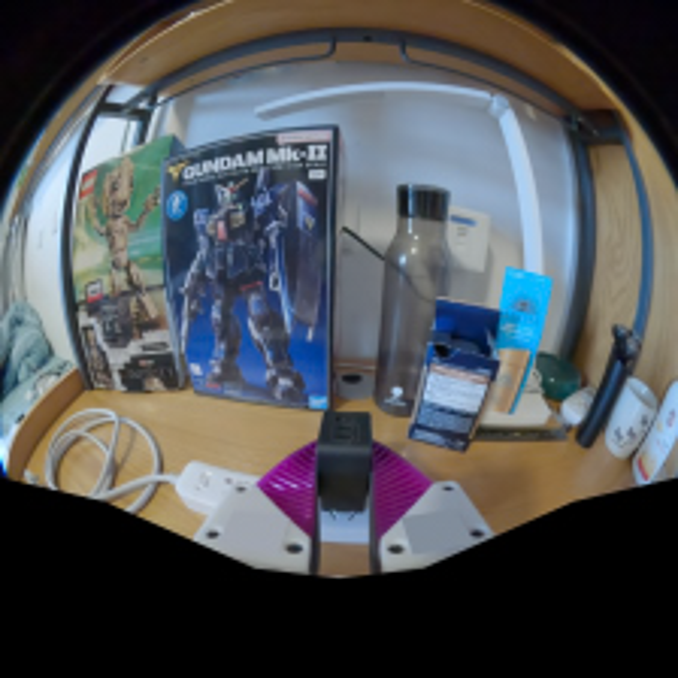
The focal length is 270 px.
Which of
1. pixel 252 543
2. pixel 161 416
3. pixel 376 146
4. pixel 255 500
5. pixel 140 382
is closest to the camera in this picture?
pixel 252 543

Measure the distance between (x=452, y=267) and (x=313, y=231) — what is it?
0.221m

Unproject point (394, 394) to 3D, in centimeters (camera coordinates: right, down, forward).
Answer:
(6.3, 6.5, 29.4)

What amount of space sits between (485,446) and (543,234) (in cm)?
38.9

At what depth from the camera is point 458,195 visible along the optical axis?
13.61 inches

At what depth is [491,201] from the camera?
13.42 inches

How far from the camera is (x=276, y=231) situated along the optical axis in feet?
0.723

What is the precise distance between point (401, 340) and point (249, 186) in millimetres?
213

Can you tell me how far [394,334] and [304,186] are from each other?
0.170m

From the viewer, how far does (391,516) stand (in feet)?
0.261

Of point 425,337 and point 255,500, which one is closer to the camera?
point 255,500

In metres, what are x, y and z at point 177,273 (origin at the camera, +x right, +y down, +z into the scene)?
(-0.178, -0.070, 0.245)

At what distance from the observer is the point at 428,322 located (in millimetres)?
257

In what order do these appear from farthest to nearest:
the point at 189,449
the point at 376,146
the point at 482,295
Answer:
1. the point at 482,295
2. the point at 376,146
3. the point at 189,449

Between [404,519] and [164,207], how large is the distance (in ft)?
1.061

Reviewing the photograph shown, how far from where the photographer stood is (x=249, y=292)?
0.248 meters

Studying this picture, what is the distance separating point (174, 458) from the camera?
0.212m

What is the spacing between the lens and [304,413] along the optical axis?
1.000 feet

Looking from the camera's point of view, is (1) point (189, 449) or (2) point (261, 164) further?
(1) point (189, 449)

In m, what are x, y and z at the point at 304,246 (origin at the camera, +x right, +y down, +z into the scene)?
(-0.032, -0.082, 0.225)

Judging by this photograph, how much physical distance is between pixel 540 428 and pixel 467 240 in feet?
0.903

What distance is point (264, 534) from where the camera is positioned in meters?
0.066

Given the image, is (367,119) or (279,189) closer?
(279,189)
